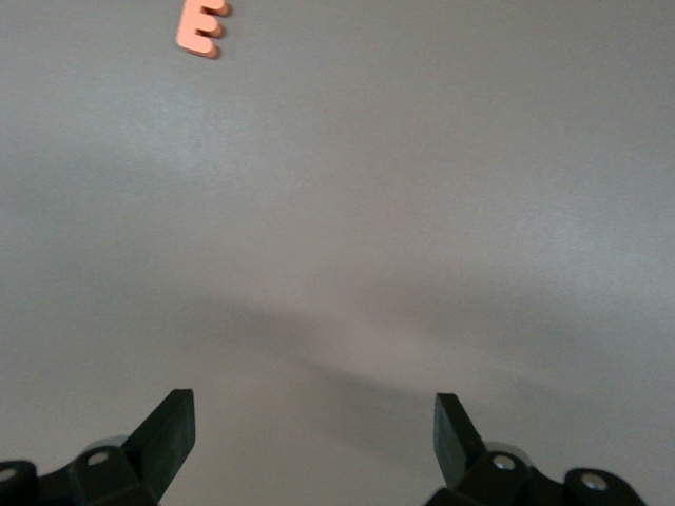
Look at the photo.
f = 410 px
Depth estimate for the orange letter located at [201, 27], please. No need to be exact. approx. 22 centimetres
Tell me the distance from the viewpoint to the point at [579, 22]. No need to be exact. approx. 22 centimetres
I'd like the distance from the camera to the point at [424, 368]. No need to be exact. approx. 24 centimetres
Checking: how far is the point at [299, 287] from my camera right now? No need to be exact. approx. 24 centimetres
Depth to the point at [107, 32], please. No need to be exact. approx. 23 centimetres
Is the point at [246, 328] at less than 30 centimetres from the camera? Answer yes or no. yes
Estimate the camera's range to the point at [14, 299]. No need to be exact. approx. 25 centimetres
